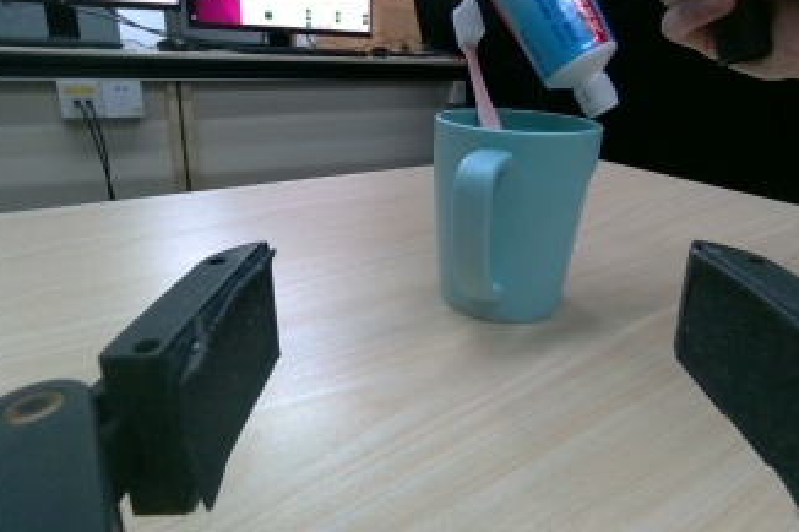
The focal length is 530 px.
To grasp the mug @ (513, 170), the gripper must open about 7.1 centimeters.
